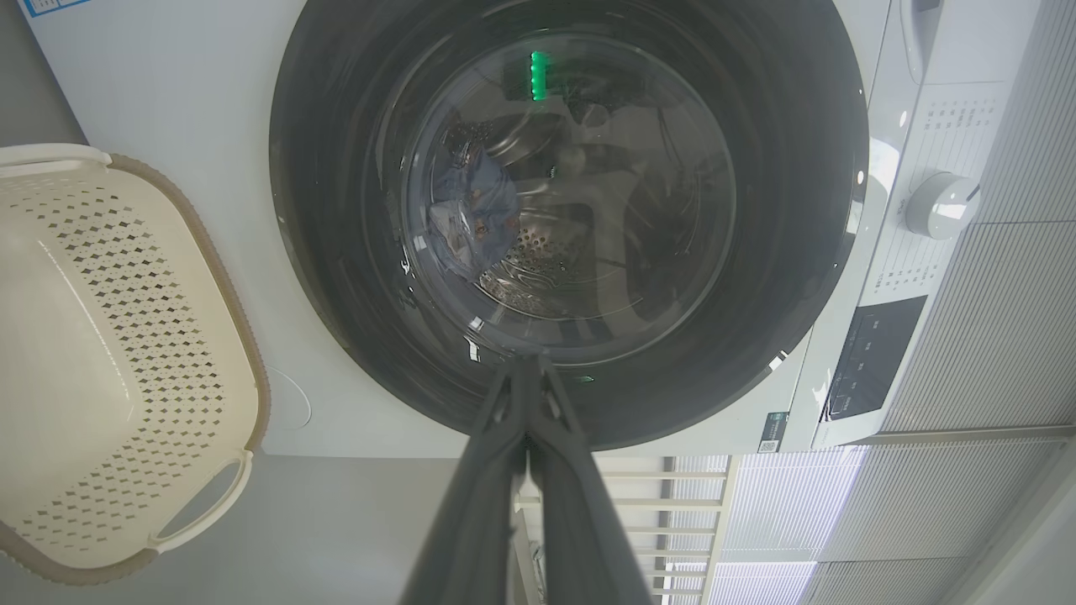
Q1. To retreat from the knob, should a gripper at the image's centre head left or right in the picture? Format: JSON
A1. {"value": "left"}

Q2. If you push the knob toward the centre of the photo, on which side of it are you, left or right? Format: JSON
A2. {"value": "right"}

